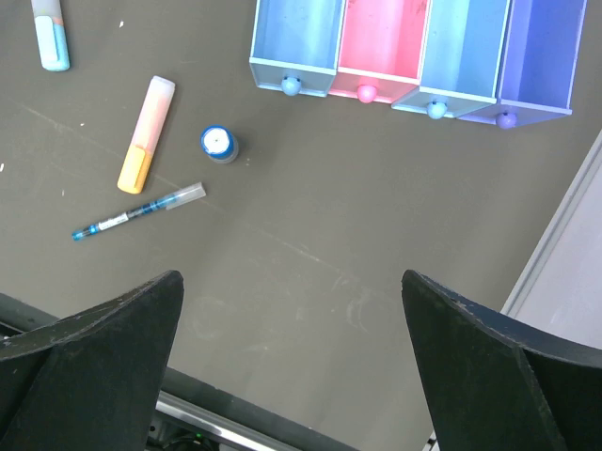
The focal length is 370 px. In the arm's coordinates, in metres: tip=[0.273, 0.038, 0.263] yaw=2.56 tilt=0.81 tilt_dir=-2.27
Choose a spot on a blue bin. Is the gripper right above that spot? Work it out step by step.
Blue bin: at (297, 46)
Where the gripper would land: (267, 232)
Error right in the picture ≈ 0.030 m
Error up in the picture ≈ 0.191 m
Picture right, in the arm's axes = (cos(yaw), sin(yaw)) = (cos(2.56), sin(2.56)) = (-0.836, 0.549)
Picture up, in the arm's axes = (-sin(yaw), cos(yaw)) = (-0.549, -0.836)
Move = error right × picture right + error up × picture up = 0.030 × (-0.836, 0.549) + 0.191 × (-0.549, -0.836) = (-0.130, -0.143) m
Goal = tip + move = (0.273, 0.038) + (-0.130, -0.143) = (0.143, -0.105) m
Distance to move = √((-0.130)² + (-0.143)²) = 0.193 m
Lined up (within 0.02 m)? 0.193 ≥ 0.02, so no
